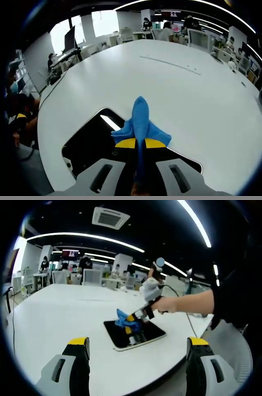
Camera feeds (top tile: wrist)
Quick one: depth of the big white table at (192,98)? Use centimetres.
18.1 cm
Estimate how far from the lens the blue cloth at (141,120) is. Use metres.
0.114 m
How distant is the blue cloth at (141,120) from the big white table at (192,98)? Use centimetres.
15.3 cm
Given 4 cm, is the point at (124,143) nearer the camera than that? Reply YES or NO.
NO
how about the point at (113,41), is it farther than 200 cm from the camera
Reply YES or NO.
YES
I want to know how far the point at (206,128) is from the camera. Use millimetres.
125 mm
